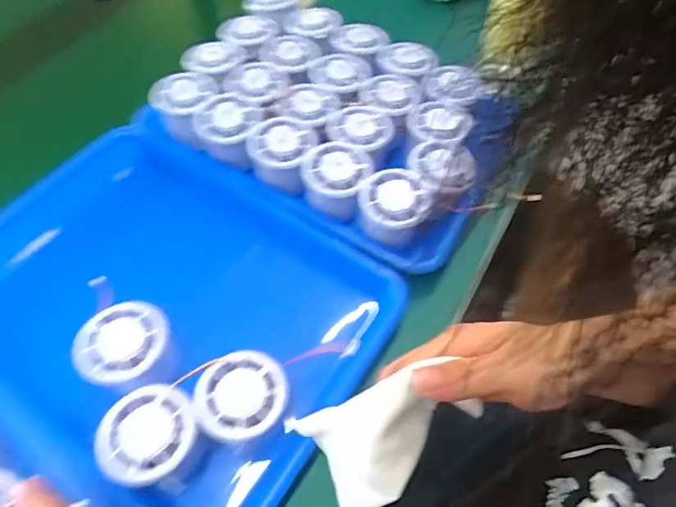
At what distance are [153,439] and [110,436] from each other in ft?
0.086

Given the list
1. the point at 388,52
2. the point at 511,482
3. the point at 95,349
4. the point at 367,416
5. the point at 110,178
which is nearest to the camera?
the point at 367,416

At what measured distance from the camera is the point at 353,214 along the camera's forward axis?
0.429 meters

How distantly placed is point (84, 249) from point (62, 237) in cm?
2.0

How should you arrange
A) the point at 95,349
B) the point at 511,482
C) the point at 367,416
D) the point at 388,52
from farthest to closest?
the point at 388,52, the point at 511,482, the point at 95,349, the point at 367,416

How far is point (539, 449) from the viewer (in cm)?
40.8

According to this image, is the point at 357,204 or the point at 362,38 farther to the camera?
the point at 362,38

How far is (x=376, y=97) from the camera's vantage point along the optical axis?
47.2 centimetres

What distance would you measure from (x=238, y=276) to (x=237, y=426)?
18.0 cm

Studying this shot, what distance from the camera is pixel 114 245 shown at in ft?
1.492

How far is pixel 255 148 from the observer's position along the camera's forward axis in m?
0.431

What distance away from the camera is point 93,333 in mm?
337

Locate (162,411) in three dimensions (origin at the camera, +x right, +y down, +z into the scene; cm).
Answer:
(-11.2, 10.1, 31.4)

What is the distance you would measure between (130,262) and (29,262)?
0.261 feet

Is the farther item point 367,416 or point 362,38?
point 362,38

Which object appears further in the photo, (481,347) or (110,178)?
(110,178)

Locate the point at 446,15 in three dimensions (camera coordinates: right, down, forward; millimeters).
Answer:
(153, -336, 694)

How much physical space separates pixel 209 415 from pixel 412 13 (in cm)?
57.4

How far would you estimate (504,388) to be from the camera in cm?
28.4

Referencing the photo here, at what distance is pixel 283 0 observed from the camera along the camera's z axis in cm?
52.9

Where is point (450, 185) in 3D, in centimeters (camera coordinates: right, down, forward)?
(9.7, -5.8, 42.2)

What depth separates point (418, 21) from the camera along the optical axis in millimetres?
691

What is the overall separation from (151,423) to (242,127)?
0.853 ft
